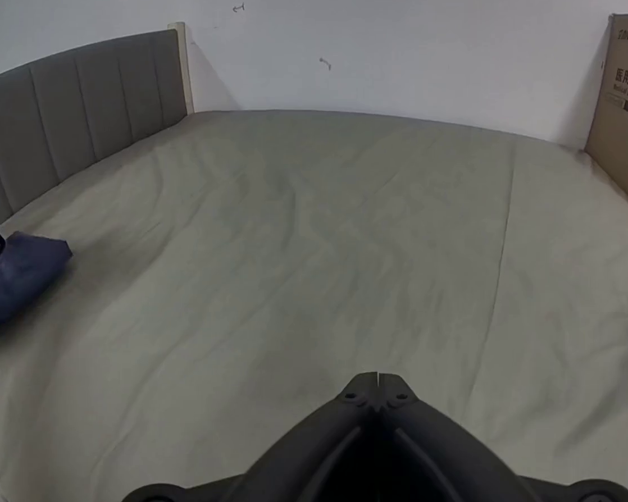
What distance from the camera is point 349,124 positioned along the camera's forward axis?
863mm

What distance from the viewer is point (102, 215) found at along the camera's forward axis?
522mm

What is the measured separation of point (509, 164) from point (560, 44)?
527mm

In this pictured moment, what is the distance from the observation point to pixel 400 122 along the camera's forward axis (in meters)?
0.872

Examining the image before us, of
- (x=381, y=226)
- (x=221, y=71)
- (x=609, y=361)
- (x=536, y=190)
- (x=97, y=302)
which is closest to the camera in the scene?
(x=609, y=361)

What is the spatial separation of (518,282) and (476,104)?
0.786 m

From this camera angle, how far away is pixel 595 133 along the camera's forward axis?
696 mm

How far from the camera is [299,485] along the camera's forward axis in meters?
0.052

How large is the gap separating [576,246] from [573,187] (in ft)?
0.860

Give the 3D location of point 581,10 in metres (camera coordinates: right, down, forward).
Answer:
(0.767, -0.745, 0.536)

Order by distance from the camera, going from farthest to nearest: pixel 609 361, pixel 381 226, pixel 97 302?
pixel 381 226 > pixel 97 302 > pixel 609 361

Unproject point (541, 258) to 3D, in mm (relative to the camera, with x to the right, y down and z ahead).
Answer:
(302, 12, 354)

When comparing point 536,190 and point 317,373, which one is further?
point 536,190

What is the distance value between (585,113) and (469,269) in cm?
90.7

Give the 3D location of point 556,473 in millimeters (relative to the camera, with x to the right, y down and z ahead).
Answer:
(175, 176, 156)

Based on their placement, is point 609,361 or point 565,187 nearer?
point 609,361

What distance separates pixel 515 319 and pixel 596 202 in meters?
0.447

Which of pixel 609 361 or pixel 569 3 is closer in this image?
pixel 609 361

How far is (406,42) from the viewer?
2.723ft

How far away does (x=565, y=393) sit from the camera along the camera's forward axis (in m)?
0.206

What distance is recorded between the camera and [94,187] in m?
0.642

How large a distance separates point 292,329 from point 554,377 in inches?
10.05

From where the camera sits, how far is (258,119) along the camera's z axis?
0.962m
